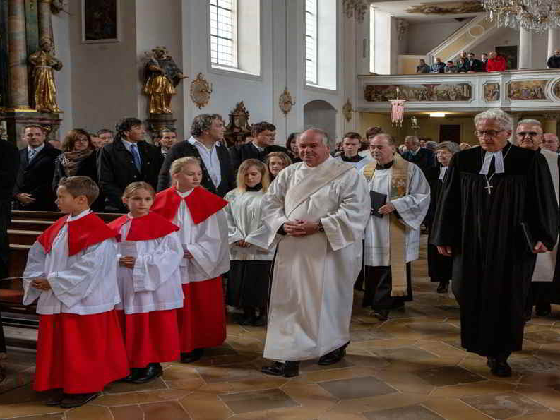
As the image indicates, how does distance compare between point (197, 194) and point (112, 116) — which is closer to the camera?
point (197, 194)

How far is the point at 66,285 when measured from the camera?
3.99 m

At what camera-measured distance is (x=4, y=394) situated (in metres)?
4.37

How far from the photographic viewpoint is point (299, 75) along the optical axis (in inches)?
737

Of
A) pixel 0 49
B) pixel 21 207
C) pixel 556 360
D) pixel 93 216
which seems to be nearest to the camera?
pixel 93 216

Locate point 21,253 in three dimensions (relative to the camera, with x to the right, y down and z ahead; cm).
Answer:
(-203, 34, 574)

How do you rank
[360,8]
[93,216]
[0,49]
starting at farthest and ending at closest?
[360,8], [0,49], [93,216]

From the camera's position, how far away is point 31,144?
23.6 ft

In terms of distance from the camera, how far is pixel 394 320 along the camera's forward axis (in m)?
6.15

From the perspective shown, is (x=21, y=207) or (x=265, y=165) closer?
(x=265, y=165)

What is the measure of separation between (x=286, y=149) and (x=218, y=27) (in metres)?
9.09

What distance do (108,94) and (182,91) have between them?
1.58 metres

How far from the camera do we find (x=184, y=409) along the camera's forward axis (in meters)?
4.06

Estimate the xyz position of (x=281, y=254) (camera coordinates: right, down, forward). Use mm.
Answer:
(11, 294, 4694)

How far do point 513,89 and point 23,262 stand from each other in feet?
59.4

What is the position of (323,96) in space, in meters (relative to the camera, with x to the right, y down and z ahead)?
(1.26, -3.27, 20.38)

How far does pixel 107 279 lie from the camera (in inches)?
164

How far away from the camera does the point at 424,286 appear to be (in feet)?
25.1

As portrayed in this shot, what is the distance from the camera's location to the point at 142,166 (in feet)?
22.7

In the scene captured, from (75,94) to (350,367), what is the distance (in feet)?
34.9

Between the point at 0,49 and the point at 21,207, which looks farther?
the point at 0,49

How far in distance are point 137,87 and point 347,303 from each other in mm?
9929

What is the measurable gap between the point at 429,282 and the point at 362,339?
257 cm
